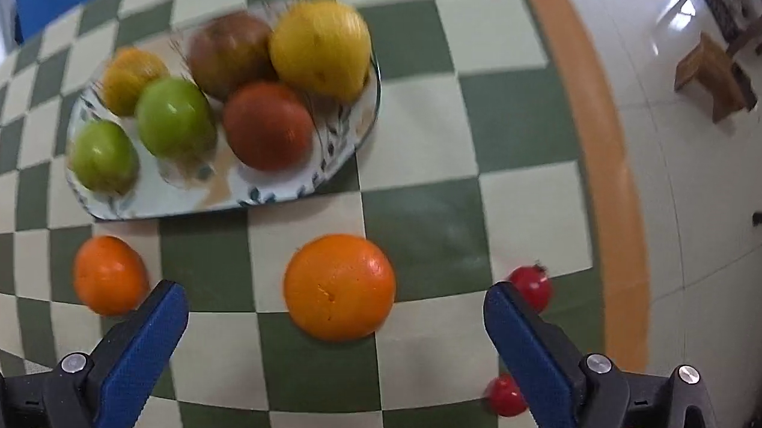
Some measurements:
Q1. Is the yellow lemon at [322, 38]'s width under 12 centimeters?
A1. Yes.

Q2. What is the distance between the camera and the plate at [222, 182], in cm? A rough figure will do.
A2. 25 centimeters.

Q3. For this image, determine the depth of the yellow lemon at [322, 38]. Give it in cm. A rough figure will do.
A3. 19 centimeters.

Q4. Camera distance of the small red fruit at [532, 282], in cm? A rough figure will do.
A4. 19 centimeters.

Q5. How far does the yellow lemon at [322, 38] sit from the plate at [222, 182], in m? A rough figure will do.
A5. 0.12 meters.

